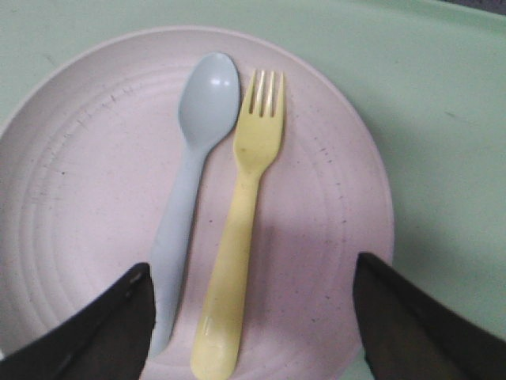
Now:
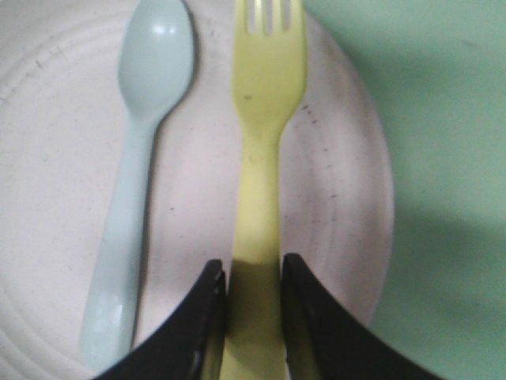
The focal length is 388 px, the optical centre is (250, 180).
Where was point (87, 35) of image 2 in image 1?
[155, 80]
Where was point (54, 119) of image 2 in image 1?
[120, 142]
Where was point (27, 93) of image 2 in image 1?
[100, 120]
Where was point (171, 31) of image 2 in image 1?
[223, 83]
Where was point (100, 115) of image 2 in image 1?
[158, 142]
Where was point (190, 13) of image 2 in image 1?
[238, 72]
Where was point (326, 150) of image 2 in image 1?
[338, 184]
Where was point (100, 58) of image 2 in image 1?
[164, 99]
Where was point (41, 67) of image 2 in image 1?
[114, 101]
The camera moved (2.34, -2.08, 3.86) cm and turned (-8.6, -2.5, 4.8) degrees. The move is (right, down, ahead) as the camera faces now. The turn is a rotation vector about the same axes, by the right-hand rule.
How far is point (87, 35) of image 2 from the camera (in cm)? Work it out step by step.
Same point in image 1: (155, 80)
Lens distortion: small
Without the rotation = (155, 80) rotated by (8.6, 2.5, -4.8) degrees = (158, 25)
Shift in x = 158 − 87 = 71 px
Pixels from centre = 158 − 250 = -92 px
Depth = (focal length × move right − pixels from centre × move ahead) / shift = (388 × 2.34 − (-92) × 3.86) / 71 = (907.92 − (-355.12)) / 71 = 1263.04 / 71 = 17.8 cm
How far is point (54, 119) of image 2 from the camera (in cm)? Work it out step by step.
Same point in image 1: (120, 142)
Lens distortion: small
Without the rotation = (120, 142) rotated by (8.6, 2.5, -4.8) degrees = (131, 93)
Shift in x = 131 − 54 = 77 px
Pixels from centre = 131 − 250 = -119 px
Depth = (focal length × move right − pixels from centre × move ahead) / shift = (388 × 2.34 − (-119) × 3.86) / 77 = (907.92 − (-459.34)) / 77 = 1367.26 / 77 = 17.8 cm
